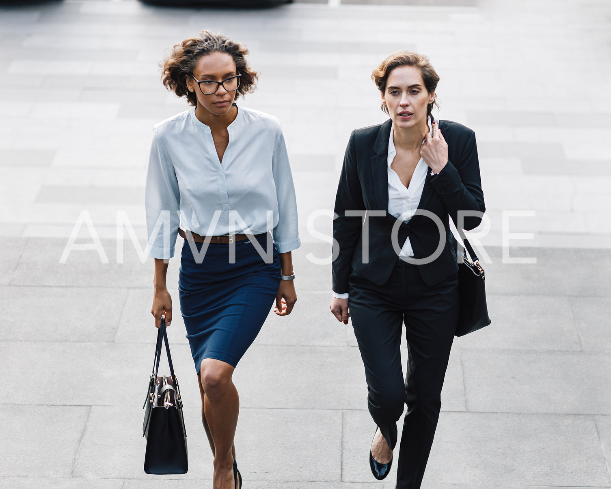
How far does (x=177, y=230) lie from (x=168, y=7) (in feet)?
30.1

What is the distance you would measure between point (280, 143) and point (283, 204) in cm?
30

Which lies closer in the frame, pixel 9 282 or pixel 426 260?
pixel 426 260

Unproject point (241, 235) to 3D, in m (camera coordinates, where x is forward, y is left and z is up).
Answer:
(3.51, 0.30, 0.04)

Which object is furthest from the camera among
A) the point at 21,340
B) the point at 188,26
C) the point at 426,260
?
the point at 188,26

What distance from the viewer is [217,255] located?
138 inches

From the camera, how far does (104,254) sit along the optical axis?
583 centimetres

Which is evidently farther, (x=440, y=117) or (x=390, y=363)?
(x=440, y=117)

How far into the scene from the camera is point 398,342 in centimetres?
346

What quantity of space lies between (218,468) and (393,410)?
852 mm

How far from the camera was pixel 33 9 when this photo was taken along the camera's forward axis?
11.6 meters

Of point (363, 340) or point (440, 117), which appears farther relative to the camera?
point (440, 117)

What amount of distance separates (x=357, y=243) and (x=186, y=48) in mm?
1159

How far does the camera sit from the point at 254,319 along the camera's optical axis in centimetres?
346

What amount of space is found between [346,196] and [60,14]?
9448 millimetres

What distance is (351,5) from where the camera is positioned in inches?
471

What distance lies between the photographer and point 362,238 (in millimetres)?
3443

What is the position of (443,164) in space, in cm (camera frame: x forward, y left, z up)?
(316, -58, 34)

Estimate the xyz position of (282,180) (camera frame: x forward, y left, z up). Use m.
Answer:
(3.60, 0.11, 0.31)

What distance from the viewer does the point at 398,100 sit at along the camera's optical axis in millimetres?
3229

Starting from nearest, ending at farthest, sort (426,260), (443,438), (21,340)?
(426,260) → (443,438) → (21,340)

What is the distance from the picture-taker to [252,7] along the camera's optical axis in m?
11.9

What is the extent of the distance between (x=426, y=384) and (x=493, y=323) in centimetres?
174
